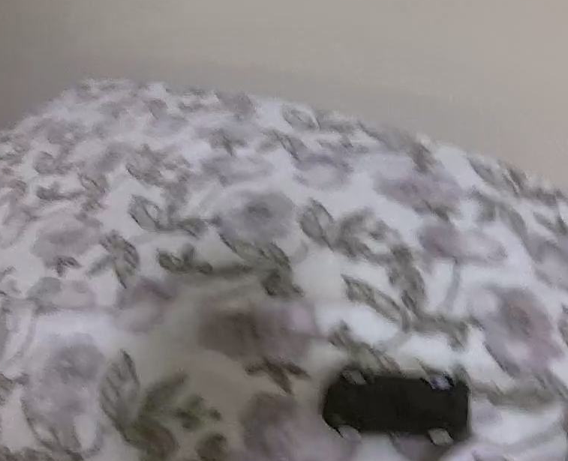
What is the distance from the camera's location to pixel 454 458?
18.4 cm

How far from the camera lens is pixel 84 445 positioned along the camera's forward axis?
0.221 metres

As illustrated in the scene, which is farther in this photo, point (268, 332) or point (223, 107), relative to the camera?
point (223, 107)

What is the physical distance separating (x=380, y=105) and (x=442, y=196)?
0.484 ft

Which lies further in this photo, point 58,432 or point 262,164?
point 262,164

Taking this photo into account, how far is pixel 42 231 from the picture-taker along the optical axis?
1.252ft

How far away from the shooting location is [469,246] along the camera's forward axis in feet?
1.048

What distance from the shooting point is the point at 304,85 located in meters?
0.513

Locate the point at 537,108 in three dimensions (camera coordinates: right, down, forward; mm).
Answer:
(221, -127, 371)

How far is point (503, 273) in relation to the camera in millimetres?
297

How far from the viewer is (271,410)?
23.0 centimetres

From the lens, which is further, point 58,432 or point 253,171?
point 253,171

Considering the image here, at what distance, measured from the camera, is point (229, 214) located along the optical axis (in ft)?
1.201

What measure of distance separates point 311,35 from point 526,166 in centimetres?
26.3

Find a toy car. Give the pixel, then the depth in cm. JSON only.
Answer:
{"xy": [398, 405], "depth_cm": 20.2}

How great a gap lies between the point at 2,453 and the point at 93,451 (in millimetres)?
69

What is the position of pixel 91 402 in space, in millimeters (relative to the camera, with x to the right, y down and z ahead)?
(-117, 92, 243)

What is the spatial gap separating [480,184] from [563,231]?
8.5 cm
